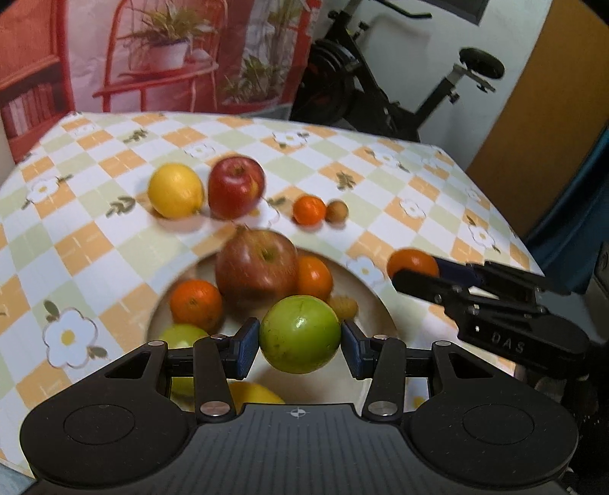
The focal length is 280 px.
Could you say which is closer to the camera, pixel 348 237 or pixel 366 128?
pixel 348 237

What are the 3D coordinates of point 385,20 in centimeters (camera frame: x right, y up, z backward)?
(46.2, 125.9, -106.7)

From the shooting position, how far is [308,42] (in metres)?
1.031

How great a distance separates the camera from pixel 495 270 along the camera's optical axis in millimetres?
194

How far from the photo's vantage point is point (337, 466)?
43 millimetres

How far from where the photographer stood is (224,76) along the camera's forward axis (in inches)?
34.56

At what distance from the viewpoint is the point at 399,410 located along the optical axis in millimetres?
60

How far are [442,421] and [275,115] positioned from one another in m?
1.433

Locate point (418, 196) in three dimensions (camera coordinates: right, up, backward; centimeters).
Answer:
(19.5, 9.9, -42.7)

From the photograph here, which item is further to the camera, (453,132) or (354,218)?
(453,132)

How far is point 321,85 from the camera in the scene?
1.224 meters

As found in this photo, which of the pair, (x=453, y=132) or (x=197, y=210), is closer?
(x=197, y=210)

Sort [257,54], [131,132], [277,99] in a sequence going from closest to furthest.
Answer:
[131,132], [257,54], [277,99]

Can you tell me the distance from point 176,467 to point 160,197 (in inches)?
10.05

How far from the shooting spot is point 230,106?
3.332 ft

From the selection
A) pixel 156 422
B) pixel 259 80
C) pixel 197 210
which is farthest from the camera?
pixel 259 80

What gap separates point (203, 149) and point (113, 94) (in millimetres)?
548

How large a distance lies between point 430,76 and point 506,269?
55.08 inches

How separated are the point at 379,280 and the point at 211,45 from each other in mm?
938

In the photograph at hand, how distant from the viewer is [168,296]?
0.197 metres

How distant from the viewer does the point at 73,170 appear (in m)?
0.291

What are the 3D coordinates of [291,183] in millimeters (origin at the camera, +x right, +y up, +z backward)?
(-9, 97, -367)

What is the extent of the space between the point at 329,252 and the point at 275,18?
3.494ft
